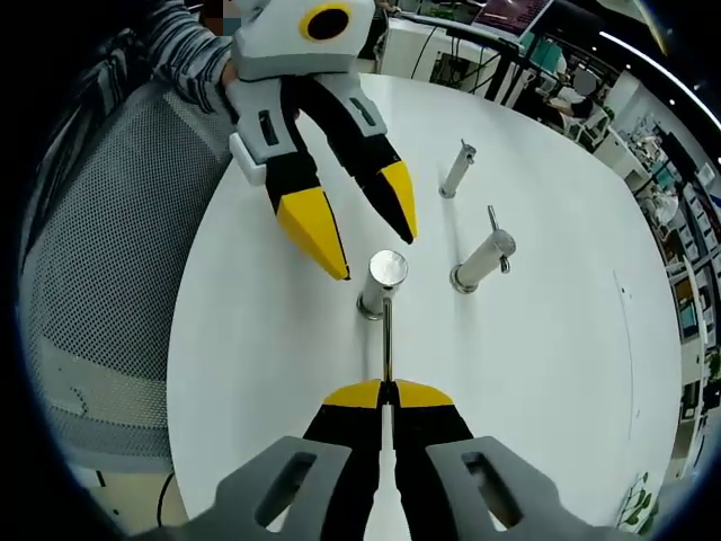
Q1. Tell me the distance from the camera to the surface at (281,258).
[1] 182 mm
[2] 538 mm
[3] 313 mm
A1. [1]

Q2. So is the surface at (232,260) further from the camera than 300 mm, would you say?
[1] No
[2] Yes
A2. [1]

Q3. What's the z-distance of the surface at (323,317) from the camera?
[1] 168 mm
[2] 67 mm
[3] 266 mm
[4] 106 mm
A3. [1]

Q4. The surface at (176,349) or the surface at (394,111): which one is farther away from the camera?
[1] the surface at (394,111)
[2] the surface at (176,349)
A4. [1]

